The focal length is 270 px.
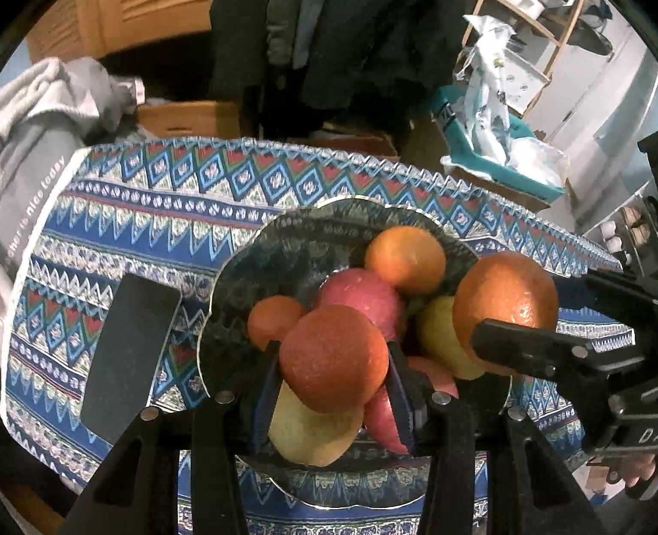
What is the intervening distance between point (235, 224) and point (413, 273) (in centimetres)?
17.2

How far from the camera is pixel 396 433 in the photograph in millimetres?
140

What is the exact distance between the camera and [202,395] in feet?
0.599

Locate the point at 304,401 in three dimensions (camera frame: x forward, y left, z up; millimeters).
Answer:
(91, 9, -51)

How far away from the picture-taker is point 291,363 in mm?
92

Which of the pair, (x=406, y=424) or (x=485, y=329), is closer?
(x=406, y=424)

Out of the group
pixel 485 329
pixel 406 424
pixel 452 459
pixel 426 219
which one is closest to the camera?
pixel 452 459

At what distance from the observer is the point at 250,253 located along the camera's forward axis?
0.196m

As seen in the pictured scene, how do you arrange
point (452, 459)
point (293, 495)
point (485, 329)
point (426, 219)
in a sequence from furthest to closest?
point (426, 219)
point (293, 495)
point (485, 329)
point (452, 459)

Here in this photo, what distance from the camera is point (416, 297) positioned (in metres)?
0.203

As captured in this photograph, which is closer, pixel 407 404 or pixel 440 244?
pixel 407 404

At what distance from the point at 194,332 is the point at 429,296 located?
0.206 metres

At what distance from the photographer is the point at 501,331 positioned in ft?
0.281

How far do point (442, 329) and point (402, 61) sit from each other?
20.52 inches

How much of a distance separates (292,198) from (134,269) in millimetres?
179

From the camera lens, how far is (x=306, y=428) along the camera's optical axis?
134mm

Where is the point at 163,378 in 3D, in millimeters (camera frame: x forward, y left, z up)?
(179, 143, -93)

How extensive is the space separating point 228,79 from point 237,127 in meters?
0.223

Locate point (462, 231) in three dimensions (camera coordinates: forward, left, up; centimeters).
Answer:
(27.8, -15.5, 4.3)

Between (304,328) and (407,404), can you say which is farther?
(304,328)

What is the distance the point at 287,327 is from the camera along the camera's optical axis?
0.584 feet

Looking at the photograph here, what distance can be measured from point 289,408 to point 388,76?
1.913 ft

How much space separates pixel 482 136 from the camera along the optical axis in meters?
0.442
